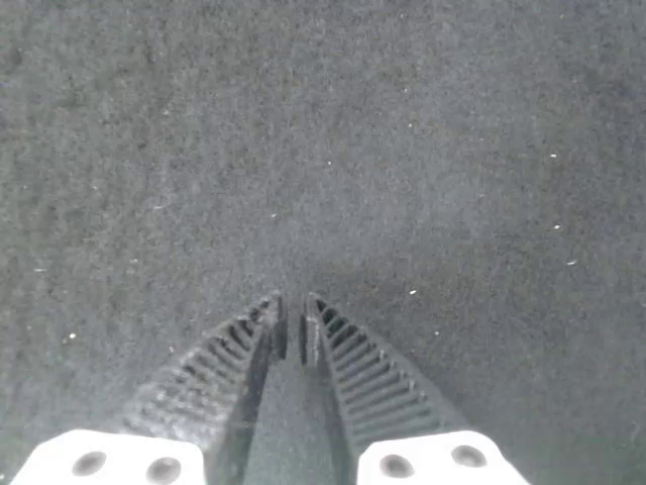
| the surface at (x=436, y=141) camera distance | 13.9 centimeters |
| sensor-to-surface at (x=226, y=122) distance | 13.9 centimeters |
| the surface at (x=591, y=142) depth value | 13.9 centimeters |
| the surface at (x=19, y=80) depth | 14.0 centimeters |
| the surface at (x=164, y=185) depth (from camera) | 13.8 centimeters |
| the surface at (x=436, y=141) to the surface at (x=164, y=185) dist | 8.4 centimeters |
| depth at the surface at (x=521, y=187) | 13.8 centimeters |
